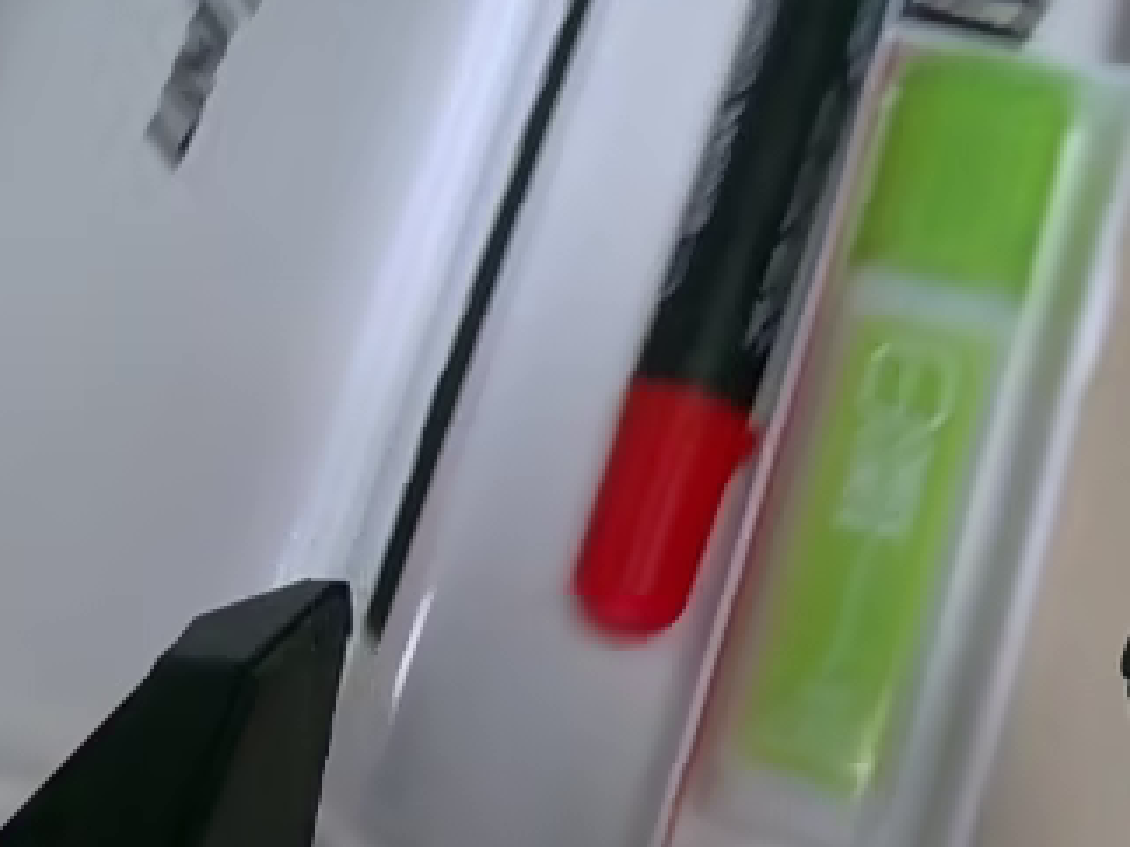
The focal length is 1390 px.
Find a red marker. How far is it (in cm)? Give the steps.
Position in the image: (683, 446)
Edges: (686, 215), (804, 250)
Apparent size = sqrt((804 - 686)^2 + (250 - 215)^2) = 123 px
Real size ≈ 1.7 cm
Depth = focal length * real size / apparent size = 1390 * 1.7 / 123 = 19.2 cm
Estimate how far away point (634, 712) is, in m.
0.189
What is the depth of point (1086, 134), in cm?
19.8
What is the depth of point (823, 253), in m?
0.195
